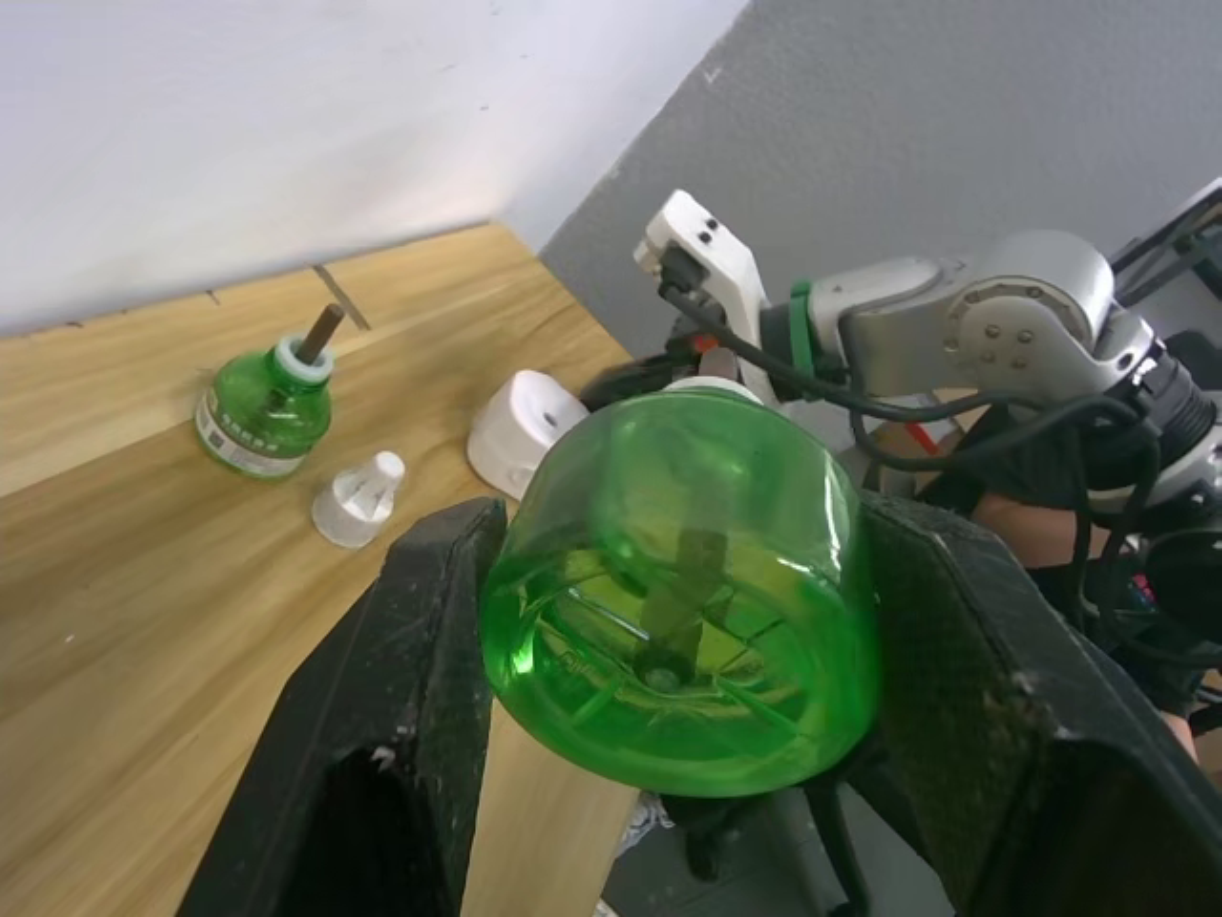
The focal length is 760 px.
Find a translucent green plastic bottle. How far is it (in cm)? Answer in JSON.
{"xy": [676, 583], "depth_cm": 8.0}
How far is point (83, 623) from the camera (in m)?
0.224
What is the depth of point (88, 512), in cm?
24.6
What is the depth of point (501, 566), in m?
0.085
